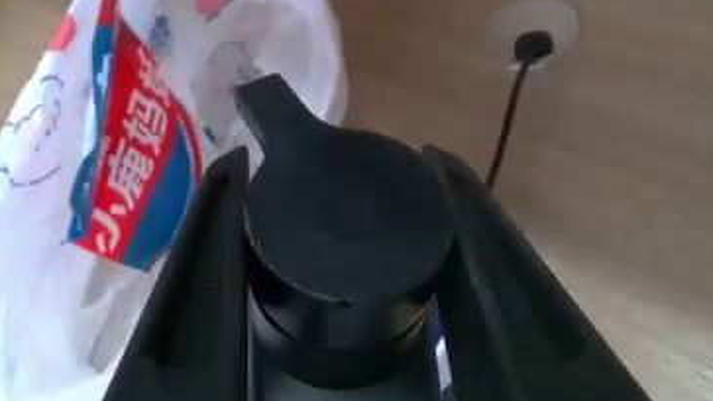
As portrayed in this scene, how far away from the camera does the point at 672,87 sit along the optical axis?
0.405m

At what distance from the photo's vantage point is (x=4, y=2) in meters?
0.720

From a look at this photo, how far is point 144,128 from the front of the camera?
0.388 meters

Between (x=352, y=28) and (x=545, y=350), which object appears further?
(x=352, y=28)

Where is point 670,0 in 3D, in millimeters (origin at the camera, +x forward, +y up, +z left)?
(430, 126, -196)

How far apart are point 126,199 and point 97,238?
3.0 cm

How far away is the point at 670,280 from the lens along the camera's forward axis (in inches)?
14.06

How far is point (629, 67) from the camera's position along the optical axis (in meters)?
0.419

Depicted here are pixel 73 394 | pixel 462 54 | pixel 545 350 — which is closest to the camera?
pixel 545 350

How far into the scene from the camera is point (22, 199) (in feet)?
1.298

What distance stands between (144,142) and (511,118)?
233 millimetres

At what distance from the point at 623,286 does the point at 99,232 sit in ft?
0.962

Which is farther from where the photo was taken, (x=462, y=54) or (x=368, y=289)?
(x=462, y=54)

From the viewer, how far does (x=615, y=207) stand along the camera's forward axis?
0.383m

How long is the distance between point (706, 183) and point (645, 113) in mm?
55

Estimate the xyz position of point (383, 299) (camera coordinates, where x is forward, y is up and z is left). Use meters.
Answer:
(0.087, -0.013, -0.003)

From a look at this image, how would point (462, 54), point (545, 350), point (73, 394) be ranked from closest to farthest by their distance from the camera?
point (545, 350) < point (73, 394) < point (462, 54)

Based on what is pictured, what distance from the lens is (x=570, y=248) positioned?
379 mm

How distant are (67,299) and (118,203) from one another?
4.43 inches

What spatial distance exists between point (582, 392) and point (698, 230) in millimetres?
330

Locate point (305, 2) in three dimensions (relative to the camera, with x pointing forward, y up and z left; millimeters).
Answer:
(418, 129, 34)

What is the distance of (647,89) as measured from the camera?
0.410m
